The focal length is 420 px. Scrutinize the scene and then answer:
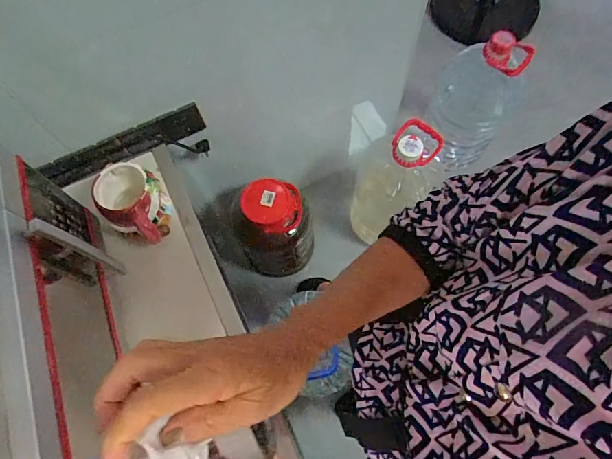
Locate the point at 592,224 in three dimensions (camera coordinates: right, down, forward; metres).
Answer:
(0.157, -0.003, 0.226)

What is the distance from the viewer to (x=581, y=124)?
0.26 meters

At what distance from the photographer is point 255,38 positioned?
3.029ft

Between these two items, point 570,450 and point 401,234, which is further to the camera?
point 401,234

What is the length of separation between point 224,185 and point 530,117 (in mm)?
1015

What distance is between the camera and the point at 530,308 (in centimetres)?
24.1

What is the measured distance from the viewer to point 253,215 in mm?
1018

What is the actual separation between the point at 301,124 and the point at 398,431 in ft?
3.63

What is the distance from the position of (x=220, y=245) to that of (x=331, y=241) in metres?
0.35

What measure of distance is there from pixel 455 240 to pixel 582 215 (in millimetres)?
123

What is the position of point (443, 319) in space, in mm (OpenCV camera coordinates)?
(105, 68, 317)

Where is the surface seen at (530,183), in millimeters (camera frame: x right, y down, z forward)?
(152, -31, 281)

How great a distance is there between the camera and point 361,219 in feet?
3.98

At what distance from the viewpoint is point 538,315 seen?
0.774 ft

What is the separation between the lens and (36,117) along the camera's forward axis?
723 mm

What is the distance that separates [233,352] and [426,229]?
18.6 cm

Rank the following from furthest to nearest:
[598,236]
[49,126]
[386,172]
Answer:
1. [386,172]
2. [49,126]
3. [598,236]

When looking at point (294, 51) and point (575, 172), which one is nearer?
point (575, 172)

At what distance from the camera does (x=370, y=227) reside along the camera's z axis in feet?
4.05

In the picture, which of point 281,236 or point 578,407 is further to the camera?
point 281,236

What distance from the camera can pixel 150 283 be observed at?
0.79 m

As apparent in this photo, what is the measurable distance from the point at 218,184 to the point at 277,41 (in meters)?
0.42

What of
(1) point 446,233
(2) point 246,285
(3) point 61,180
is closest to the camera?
(1) point 446,233
